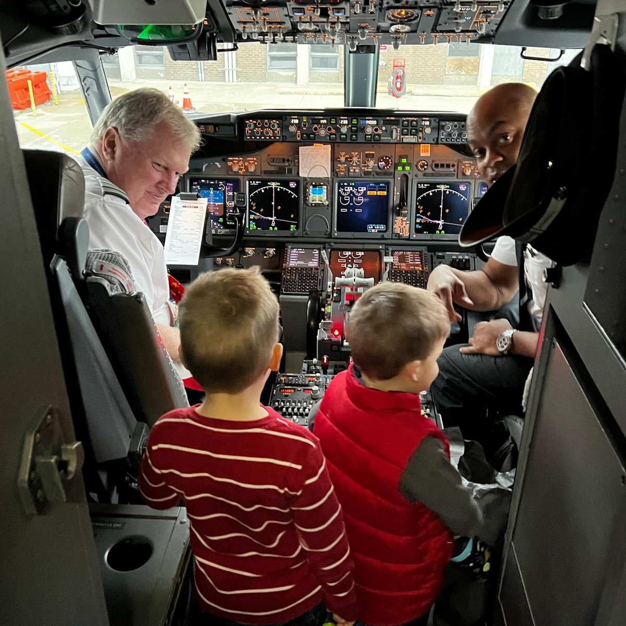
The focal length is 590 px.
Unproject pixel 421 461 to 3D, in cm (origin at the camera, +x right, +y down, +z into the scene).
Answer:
(22, 30, 117)

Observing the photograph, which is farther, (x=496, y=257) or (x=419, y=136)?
(x=419, y=136)

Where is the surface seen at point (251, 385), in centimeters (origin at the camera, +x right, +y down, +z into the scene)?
(-11, 13, 102)

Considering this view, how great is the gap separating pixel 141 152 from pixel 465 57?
2.68 metres

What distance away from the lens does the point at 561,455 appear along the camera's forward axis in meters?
1.06

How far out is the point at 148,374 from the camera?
57.2 inches

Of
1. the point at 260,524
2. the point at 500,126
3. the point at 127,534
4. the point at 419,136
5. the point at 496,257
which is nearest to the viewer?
the point at 260,524

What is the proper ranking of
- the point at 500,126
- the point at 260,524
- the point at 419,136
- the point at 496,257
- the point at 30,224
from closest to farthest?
the point at 30,224
the point at 260,524
the point at 500,126
the point at 496,257
the point at 419,136

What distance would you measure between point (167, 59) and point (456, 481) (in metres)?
3.10

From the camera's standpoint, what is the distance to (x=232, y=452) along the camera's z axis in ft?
3.30

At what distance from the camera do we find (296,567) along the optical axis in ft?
3.78

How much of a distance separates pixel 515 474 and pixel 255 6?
204 cm

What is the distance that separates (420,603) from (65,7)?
2153mm

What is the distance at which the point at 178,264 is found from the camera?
3098 mm

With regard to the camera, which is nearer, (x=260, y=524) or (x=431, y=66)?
(x=260, y=524)

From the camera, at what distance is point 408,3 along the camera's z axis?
2.33 metres

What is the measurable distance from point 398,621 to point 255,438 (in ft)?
2.06

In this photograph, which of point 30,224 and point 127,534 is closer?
point 30,224

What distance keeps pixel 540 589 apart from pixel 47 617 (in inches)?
34.4

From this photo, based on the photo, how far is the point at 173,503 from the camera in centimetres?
119

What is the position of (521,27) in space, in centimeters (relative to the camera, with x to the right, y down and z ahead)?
(92, -126, 259)

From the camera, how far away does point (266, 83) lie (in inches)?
168

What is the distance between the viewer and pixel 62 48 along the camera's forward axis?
99.3 inches
